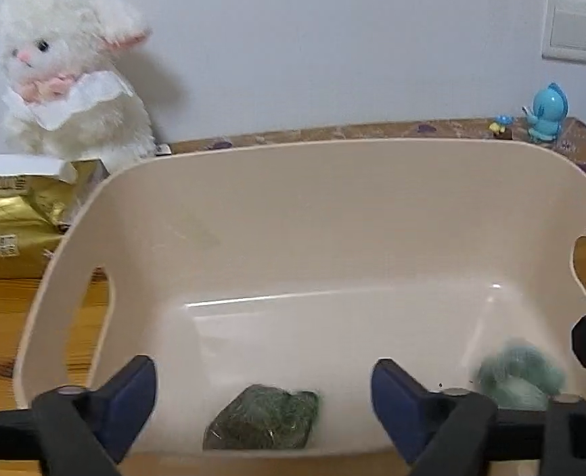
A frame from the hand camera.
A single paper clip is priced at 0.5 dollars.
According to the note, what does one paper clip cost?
One paper clip costs 0.5 dollars.

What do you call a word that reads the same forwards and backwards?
A palindrome

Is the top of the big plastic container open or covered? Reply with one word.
Open

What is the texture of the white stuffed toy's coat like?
It looks fluffy and shaggy.

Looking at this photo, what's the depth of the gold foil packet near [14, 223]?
378 millimetres

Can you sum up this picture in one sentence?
A beige plastic bin holding a dark green lump and a blurry pale green item sits on a wooden surface, with a fluffy white plush toy, a shiny gold packet and a small blue figurine around it.

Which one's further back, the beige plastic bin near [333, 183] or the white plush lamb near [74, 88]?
the white plush lamb

